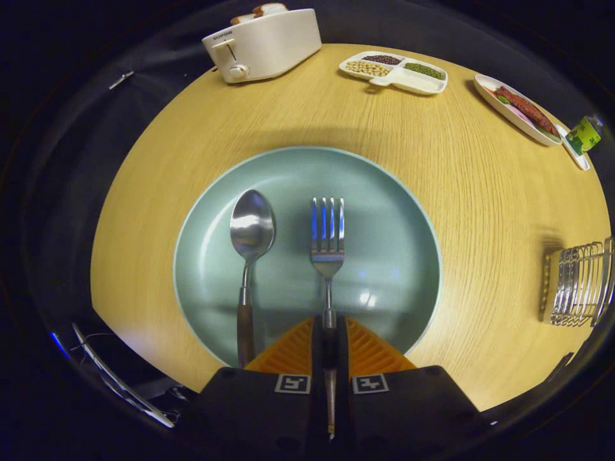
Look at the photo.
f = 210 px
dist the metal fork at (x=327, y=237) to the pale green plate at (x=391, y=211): 5 cm
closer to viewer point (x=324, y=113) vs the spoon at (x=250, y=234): The spoon at (x=250, y=234)
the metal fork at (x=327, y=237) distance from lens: 15 cm
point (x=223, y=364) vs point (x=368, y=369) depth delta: 8 cm
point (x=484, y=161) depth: 15 cm
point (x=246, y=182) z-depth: 18 cm
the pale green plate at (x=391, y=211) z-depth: 15 cm
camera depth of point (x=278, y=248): 17 cm
